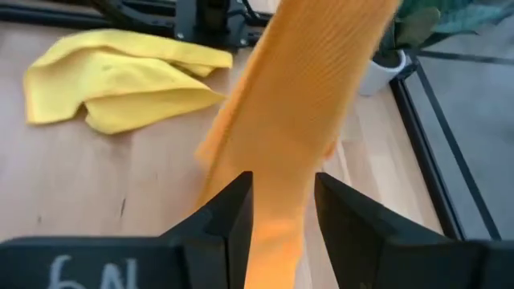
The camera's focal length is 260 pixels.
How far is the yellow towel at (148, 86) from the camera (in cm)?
34.7
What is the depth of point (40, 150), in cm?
33.2
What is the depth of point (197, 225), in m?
0.065
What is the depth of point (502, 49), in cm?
214.6
